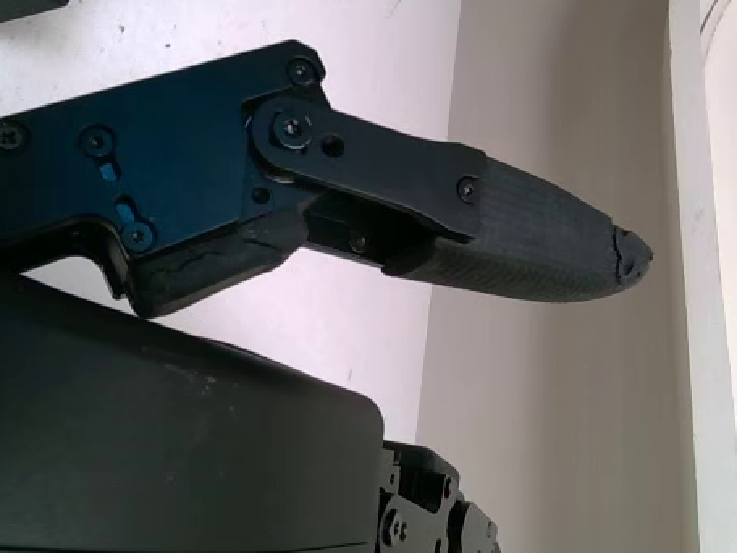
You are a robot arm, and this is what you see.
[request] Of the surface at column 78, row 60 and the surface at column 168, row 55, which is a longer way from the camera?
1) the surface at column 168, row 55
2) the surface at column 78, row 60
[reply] 1) the surface at column 168, row 55
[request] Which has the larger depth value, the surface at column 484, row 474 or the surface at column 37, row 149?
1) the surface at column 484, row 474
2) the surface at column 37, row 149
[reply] 1) the surface at column 484, row 474
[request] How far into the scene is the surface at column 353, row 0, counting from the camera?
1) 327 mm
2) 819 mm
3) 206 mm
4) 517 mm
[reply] 4) 517 mm
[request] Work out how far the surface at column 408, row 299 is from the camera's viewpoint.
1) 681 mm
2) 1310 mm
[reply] 1) 681 mm
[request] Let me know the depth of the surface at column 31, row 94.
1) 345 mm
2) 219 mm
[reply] 2) 219 mm
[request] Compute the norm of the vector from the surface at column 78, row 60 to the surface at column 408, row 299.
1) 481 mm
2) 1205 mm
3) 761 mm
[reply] 1) 481 mm
